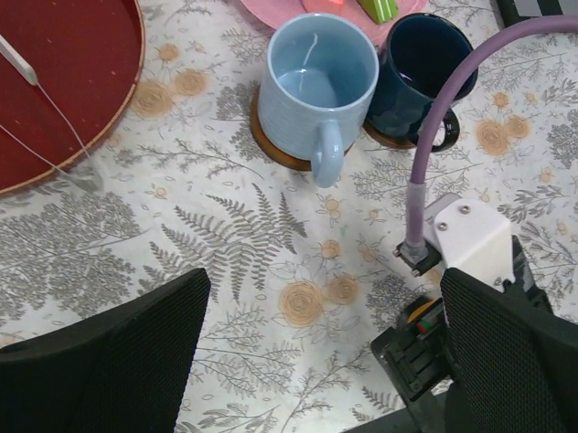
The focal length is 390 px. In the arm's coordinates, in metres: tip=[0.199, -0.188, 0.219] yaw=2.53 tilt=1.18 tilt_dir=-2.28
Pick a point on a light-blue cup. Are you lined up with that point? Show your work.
Light-blue cup: pixel (321, 73)
Going straight down, the gripper lands at: (271, 312)
Offset right in the picture ~ 0.035 m
Offset up in the picture ~ 0.231 m
Picture right, in the arm's axes = (cos(yaw), sin(yaw)) = (cos(2.53), sin(2.53)) = (-0.819, 0.574)
Picture up, in the arm's axes = (-sin(yaw), cos(yaw)) = (-0.574, -0.819)
Move = offset right * picture right + offset up * picture up = 0.035 * (-0.819, 0.574) + 0.231 * (-0.574, -0.819) = (-0.161, -0.169) m
New position = tip + move = (0.199, -0.188) + (-0.161, -0.169) = (0.038, -0.357) m
Distance to move = sqrt((-0.161)**2 + (-0.169)**2) = 0.233 m
Lined up (within 0.02 m)? 0.233 >= 0.02, so no
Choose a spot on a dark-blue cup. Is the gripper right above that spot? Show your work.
Dark-blue cup: pixel (426, 47)
Going straight down, the gripper lands at: (271, 312)
Offset right in the picture ~ 0.131 m
Offset up in the picture ~ 0.249 m
Picture right, in the arm's axes = (cos(yaw), sin(yaw)) = (cos(2.53), sin(2.53)) = (-0.819, 0.574)
Picture up, in the arm's axes = (-sin(yaw), cos(yaw)) = (-0.574, -0.819)
Move = offset right * picture right + offset up * picture up = 0.131 * (-0.819, 0.574) + 0.249 * (-0.574, -0.819) = (-0.250, -0.129) m
New position = tip + move = (0.199, -0.188) + (-0.250, -0.129) = (-0.051, -0.317) m
Distance to move = sqrt((-0.250)**2 + (-0.129)**2) = 0.281 m
Lined up (within 0.02 m)? 0.281 >= 0.02, so no
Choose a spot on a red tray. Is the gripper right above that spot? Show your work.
Red tray: pixel (79, 38)
Going straight down, the gripper lands at: (271, 312)
Offset right in the picture ~ -0.192 m
Offset up in the picture ~ 0.245 m
Picture right, in the arm's axes = (cos(yaw), sin(yaw)) = (cos(2.53), sin(2.53)) = (-0.819, 0.574)
Picture up, in the arm's axes = (-sin(yaw), cos(yaw)) = (-0.574, -0.819)
Move = offset right * picture right + offset up * picture up = -0.192 * (-0.819, 0.574) + 0.245 * (-0.574, -0.819) = (0.017, -0.311) m
New position = tip + move = (0.199, -0.188) + (0.017, -0.311) = (0.216, -0.499) m
Distance to move = sqrt(0.017**2 + (-0.311)**2) = 0.311 m
Lined up (within 0.02 m)? 0.311 >= 0.02, so no
